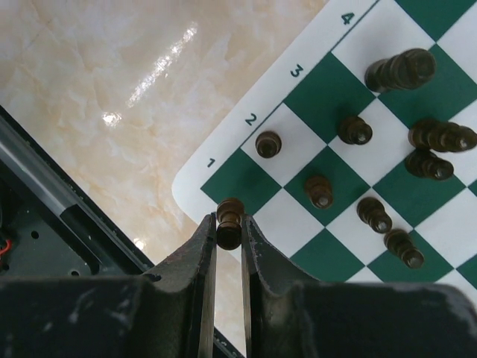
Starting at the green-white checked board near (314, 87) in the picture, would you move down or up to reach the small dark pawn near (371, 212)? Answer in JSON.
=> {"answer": "down"}
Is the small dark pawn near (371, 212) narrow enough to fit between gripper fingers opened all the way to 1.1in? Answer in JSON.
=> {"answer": true}
